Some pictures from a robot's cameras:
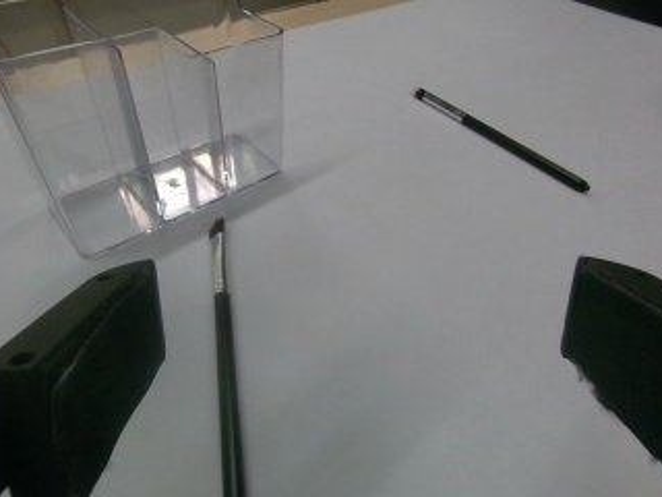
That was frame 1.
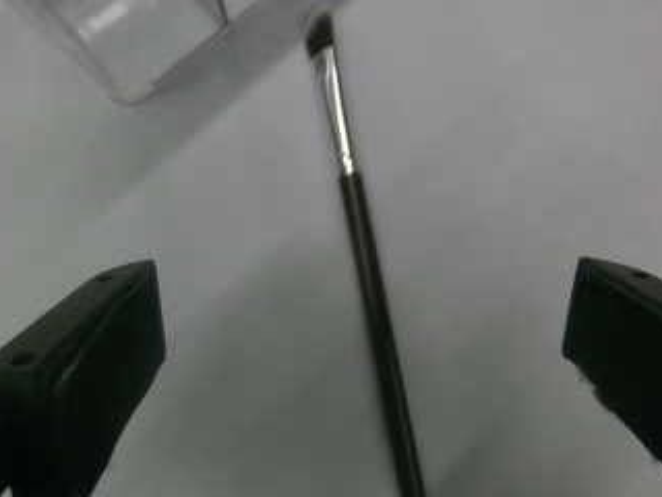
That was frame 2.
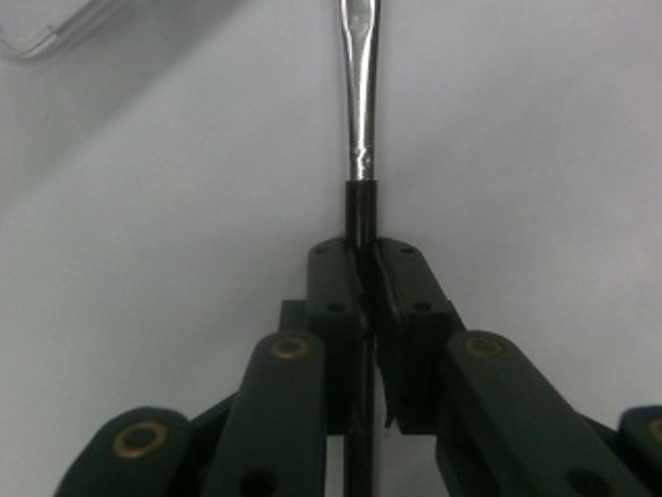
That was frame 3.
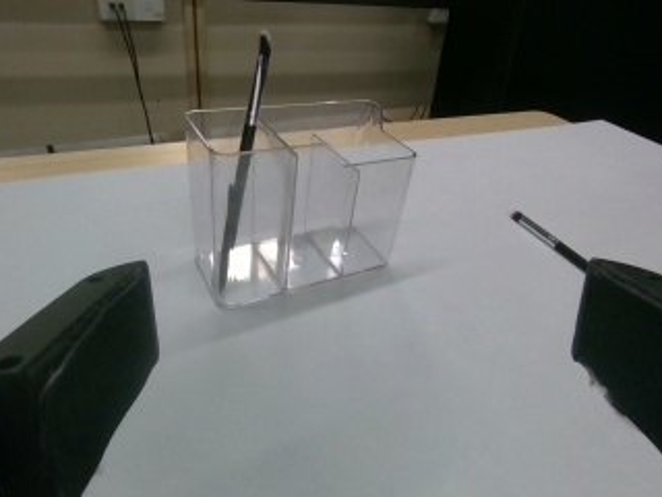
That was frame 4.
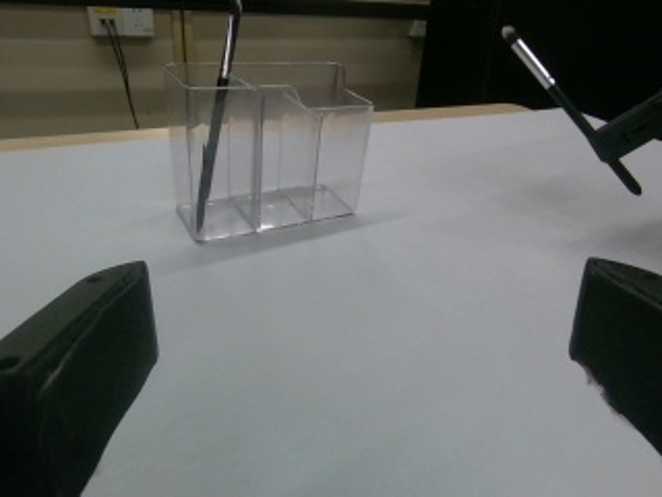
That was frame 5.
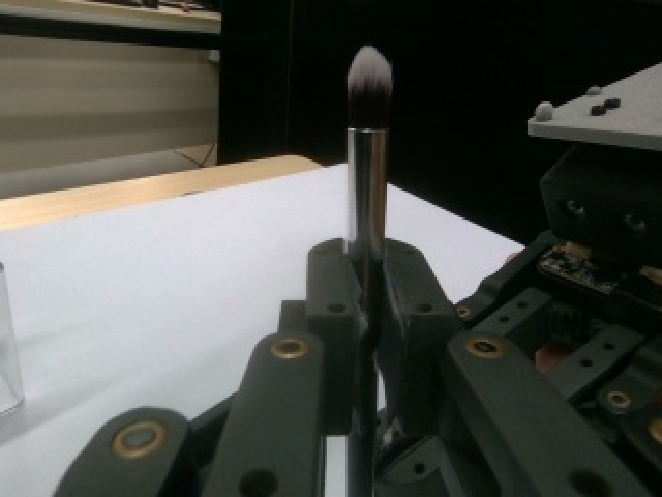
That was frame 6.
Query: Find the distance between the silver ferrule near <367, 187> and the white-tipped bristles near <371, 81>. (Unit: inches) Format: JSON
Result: {"answer_in": 0.8}
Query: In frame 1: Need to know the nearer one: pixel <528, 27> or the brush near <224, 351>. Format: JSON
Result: {"answer": "brush near <224, 351>"}
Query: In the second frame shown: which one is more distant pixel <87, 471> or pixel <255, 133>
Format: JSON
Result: {"answer": "pixel <255, 133>"}
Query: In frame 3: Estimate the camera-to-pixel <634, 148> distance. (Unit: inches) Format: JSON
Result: {"answer_in": 4.4}
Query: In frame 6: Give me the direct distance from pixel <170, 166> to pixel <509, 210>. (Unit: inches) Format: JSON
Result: {"answer_in": 56.0}
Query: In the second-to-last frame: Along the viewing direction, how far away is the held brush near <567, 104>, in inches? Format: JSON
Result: {"answer_in": 12.8}
